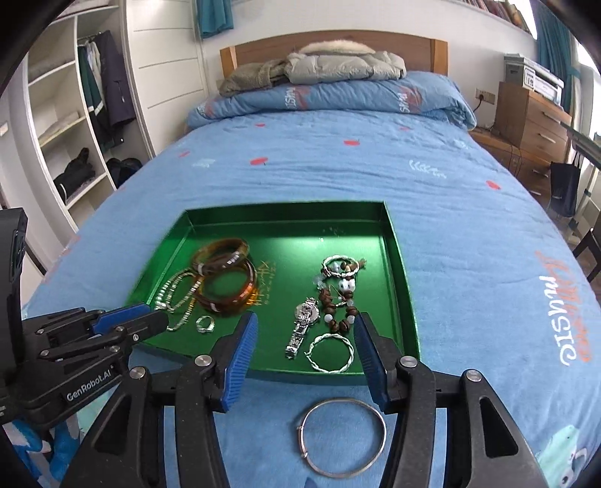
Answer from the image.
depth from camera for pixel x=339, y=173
0.429 meters
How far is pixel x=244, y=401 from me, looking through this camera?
0.163 meters
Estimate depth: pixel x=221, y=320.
0.221 meters
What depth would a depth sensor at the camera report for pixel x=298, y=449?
0.132 meters
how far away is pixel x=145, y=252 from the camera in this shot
0.313 meters
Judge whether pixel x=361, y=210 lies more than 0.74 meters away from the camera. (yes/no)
No
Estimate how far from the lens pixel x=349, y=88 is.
0.869 meters
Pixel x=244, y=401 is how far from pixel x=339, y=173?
0.405 meters
